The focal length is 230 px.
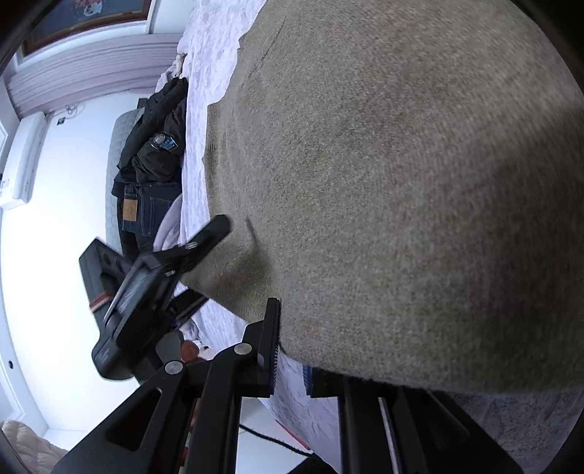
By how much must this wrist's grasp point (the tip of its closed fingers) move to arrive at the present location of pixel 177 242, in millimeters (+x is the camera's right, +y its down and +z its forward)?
(-421, -59, 664)

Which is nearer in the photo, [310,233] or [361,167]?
[361,167]

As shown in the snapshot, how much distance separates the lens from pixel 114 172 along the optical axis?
1166mm

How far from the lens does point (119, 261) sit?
0.519 ft

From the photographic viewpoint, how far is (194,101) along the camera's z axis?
38.8 cm

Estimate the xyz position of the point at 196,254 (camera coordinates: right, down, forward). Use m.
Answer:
(-0.057, 0.004, 0.134)

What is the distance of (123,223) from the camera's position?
2.402 ft

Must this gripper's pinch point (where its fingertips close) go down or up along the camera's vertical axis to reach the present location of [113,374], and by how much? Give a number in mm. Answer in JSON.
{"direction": "down", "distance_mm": 47}

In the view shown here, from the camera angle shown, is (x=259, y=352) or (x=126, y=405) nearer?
(x=126, y=405)

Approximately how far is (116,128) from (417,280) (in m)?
2.05

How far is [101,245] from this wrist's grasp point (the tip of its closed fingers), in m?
0.16

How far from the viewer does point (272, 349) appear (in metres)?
0.08

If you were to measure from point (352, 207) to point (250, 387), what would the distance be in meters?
0.08

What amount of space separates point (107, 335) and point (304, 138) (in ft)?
0.56

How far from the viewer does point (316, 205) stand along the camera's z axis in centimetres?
10.5

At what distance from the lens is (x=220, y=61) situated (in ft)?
0.78

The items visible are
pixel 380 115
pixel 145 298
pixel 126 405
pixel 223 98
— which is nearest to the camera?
pixel 126 405

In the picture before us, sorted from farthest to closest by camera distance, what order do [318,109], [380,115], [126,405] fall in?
[318,109] > [380,115] > [126,405]

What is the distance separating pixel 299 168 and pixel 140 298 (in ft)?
0.38

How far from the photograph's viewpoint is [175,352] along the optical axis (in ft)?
0.46

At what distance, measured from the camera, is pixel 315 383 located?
0.07 m

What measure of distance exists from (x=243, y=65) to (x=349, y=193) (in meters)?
0.18

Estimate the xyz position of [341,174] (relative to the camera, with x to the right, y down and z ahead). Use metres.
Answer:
(0.023, -0.031, 0.090)

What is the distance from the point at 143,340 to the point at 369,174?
158 mm

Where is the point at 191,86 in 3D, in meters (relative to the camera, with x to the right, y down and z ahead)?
(-0.282, -0.481, 0.494)

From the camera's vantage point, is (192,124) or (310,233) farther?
(192,124)

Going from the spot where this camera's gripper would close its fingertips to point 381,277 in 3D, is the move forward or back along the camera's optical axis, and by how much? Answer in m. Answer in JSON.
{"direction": "back", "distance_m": 0.054}
